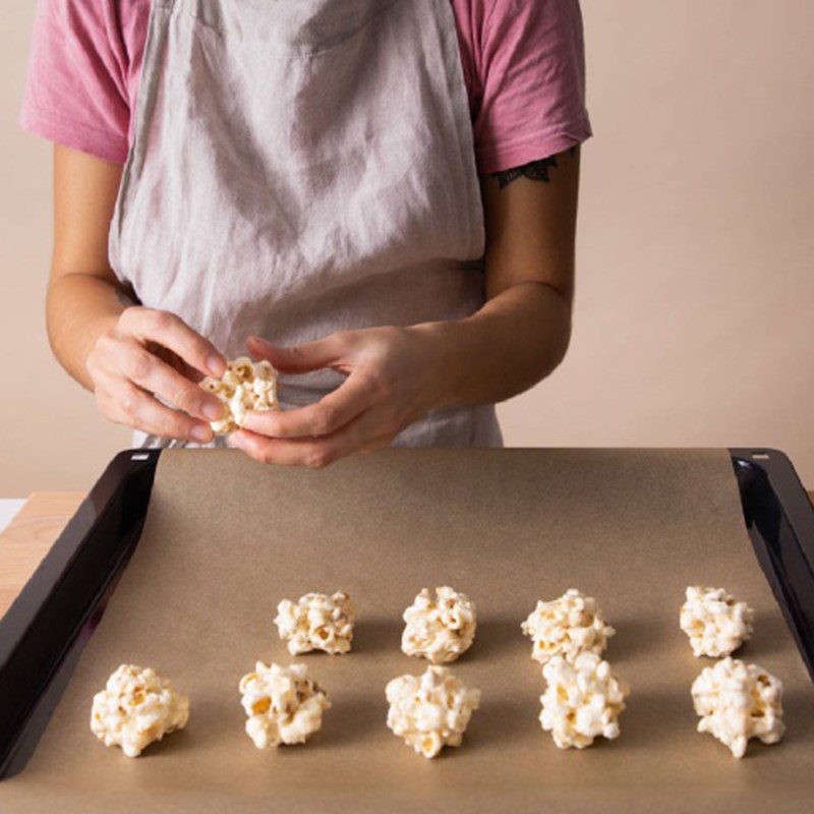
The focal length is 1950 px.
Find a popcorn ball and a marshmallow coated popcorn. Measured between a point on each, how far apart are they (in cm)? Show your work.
Popcorn ball: pixel (739, 704), depth ≈ 100.1 cm
Marshmallow coated popcorn: pixel (136, 709), depth ≈ 99.9 cm
Offset across the image ≈ 30.8 cm
Depth offset = 100.1 − 99.9 = 0.2 cm
Distance = √(offset across the image² + depth offset²) = √(30.8² + 0.2²) = 30.8 cm
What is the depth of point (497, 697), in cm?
107.3
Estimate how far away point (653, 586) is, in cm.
116.7
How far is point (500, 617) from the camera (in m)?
1.15
